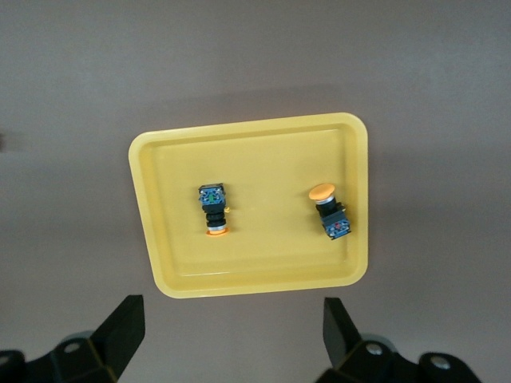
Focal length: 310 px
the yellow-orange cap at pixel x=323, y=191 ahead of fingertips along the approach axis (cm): 28.4
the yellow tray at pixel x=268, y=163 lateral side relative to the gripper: right
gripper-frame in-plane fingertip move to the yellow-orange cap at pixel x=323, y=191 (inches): right: 4.3, up: 1.2
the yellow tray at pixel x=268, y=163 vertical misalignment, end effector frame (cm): up: 6.9
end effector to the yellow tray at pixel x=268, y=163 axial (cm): 30.5
